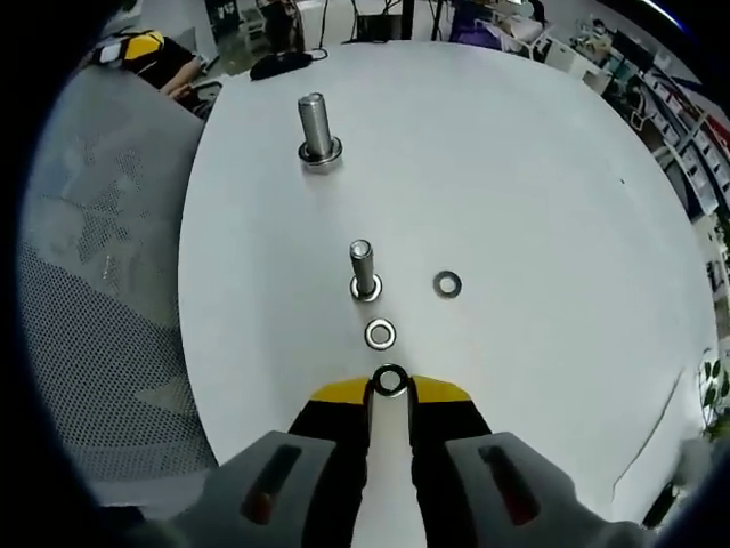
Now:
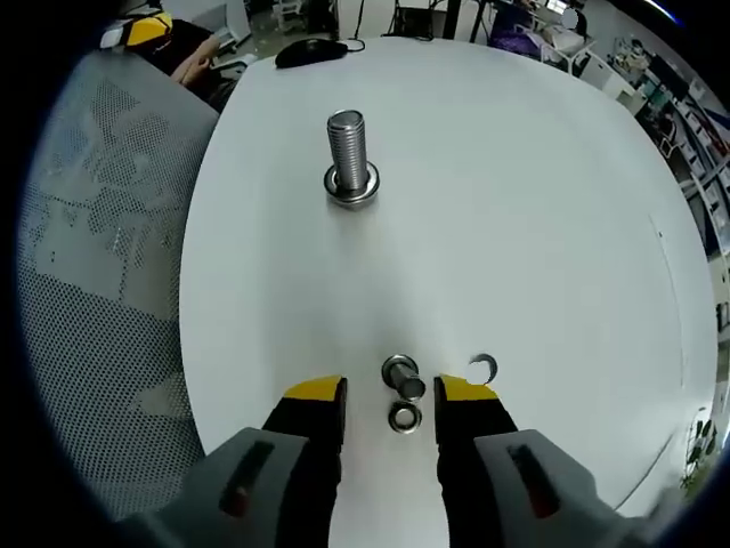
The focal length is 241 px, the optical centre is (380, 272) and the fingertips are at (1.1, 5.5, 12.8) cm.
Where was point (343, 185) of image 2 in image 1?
[313, 152]
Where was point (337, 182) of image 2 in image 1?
[308, 151]
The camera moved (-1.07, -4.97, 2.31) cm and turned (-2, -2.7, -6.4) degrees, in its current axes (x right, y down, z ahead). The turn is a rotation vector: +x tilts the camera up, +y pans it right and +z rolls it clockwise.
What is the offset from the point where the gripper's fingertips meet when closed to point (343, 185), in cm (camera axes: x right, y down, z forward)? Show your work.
In image 1: (313, 152)
Lens distortion: too large to triangulate
Depth by eye ≈ 14.5 cm
Right of the camera ≈ -2.4 cm
Down from the camera ≈ -5.5 cm
Offset = (right, down, depth) - fingertips = (-2.4, -5.5, 14.5) - (1.1, 5.5, 12.8) = (-3.5, -11.0, 1.7) cm
Would the fingertips close on that exact spot? no
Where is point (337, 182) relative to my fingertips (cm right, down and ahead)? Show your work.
In image 1: (308, 151)
Lens distortion: too large to triangulate
Depth by eye ≈ 14.9 cm
Right of the camera ≈ -2.9 cm
Down from the camera ≈ -5.9 cm
Offset = (right, down, depth) - fingertips = (-2.9, -5.9, 14.9) - (1.1, 5.5, 12.8) = (-4.0, -11.4, 2.1) cm
Would the fingertips close on that exact spot? no
